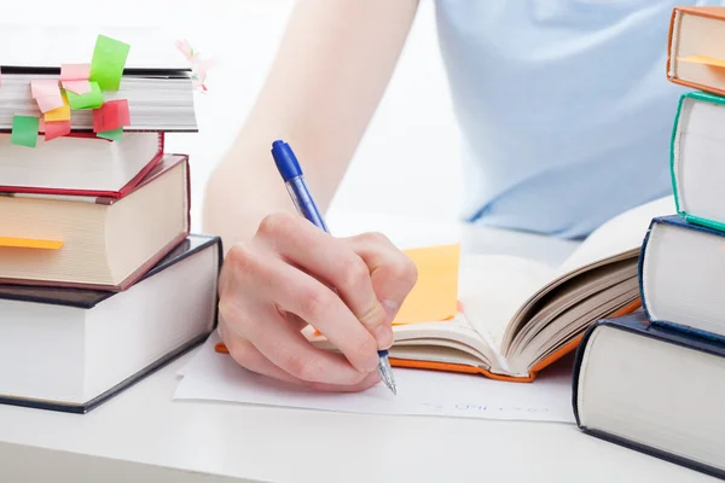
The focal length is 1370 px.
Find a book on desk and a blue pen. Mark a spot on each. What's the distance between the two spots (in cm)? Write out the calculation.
Book on desk: at (514, 302), depth ≈ 76.1 cm
Blue pen: at (315, 219), depth ≈ 69.8 cm
Difference in the image plane ≈ 11.7 cm
Depth difference = 76.1 - 69.8 = 6.3 cm
Straight-line distance = sqrt(difference in the image plane^2 + depth difference^2) = sqrt(11.7^2 + 6.3^2) = 13.3 cm
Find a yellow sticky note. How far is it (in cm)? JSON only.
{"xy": [431, 285], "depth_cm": 76.9}
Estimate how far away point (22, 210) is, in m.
0.653
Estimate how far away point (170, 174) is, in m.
0.722
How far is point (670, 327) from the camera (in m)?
0.623
